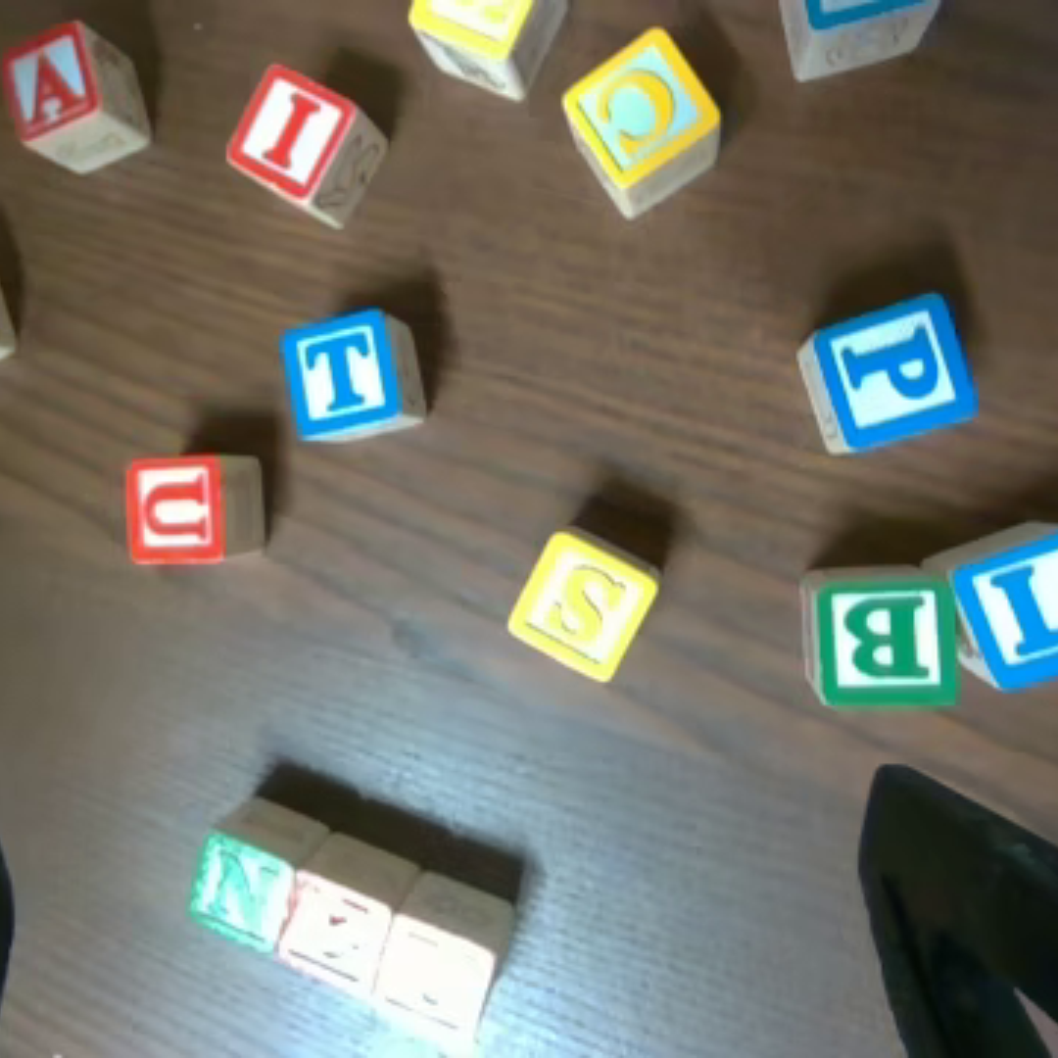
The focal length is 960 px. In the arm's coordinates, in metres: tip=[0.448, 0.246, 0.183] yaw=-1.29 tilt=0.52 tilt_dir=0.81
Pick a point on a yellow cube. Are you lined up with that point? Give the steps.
Yellow cube: at (586, 598)
Spot straight below the gripper: (574, 669)
Gap right in the picture ≈ 0.003 m
Gap up in the picture ≈ 0.019 m
Picture right, in the arm's axes = (cos(yaw), sin(yaw)) = (cos(-1.29), sin(-1.29)) = (0.277, -0.961)
Picture up, in the arm's axes = (-sin(yaw), cos(yaw)) = (0.961, 0.277)
Move = gap right · picture right + gap up · picture up = 0.003 · (0.277, -0.961) + 0.019 · (0.961, 0.277) = (0.019, 0.002) m
New position = tip + move = (0.448, 0.246) + (0.019, 0.002) = (0.467, 0.248) m
Distance to move = √(0.019² + 0.002²) = 0.019 m
Lined up (within 0.02 m)? 0.019 < 0.02, so yes
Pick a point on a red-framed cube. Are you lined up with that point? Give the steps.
Red-framed cube: at (195, 495)
Spot straight below the gripper: (574, 669)
Gap right in the picture ≈ -0.107 m
Gap up in the picture ≈ 0.045 m
Picture right, in the arm's axes = (cos(yaw), sin(yaw)) = (cos(-1.29), sin(-1.29)) = (0.277, -0.961)
Picture up, in the arm's axes = (-sin(yaw), cos(yaw)) = (0.961, 0.277)
Move = gap right · picture right + gap up · picture up = -0.107 · (0.277, -0.961) + 0.045 · (0.961, 0.277) = (0.014, 0.115) m
New position = tip + move = (0.448, 0.246) + (0.014, 0.115) = (0.462, 0.361) m
Distance to move = √(0.014² + 0.115²) = 0.116 m
Lined up (within 0.02 m)? 0.116 ≥ 0.02, so no
